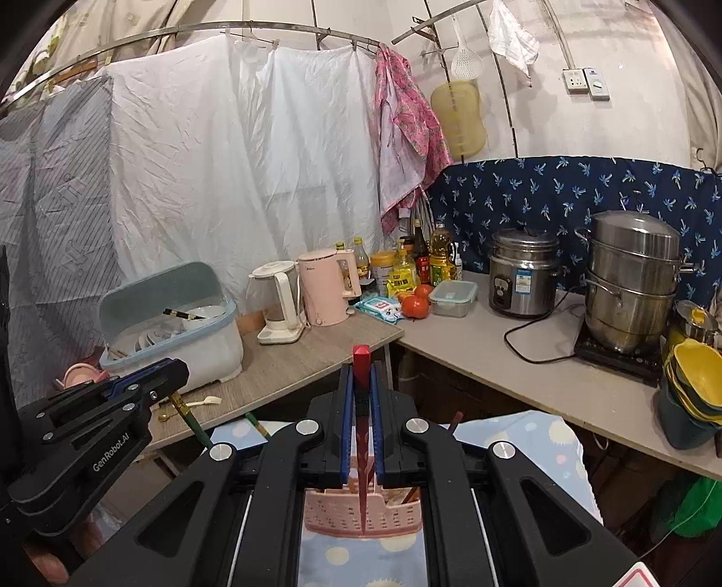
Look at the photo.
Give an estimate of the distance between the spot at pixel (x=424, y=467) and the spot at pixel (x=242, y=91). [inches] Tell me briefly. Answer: About 41.9 inches.
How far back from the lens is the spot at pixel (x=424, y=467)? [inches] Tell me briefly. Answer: Roughly 2.5 inches from the viewpoint.
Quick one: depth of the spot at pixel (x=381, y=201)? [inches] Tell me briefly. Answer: The camera is 45.2 inches from the spot at pixel (x=381, y=201).
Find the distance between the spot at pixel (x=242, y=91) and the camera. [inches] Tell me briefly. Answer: 26.7 inches.
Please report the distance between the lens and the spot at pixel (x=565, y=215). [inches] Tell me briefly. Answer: It's roughly 30.6 inches from the lens.
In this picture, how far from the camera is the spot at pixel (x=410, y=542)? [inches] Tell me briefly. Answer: 11.7 inches, roughly.
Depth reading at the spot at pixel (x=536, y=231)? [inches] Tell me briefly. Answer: Maybe 29.9 inches.
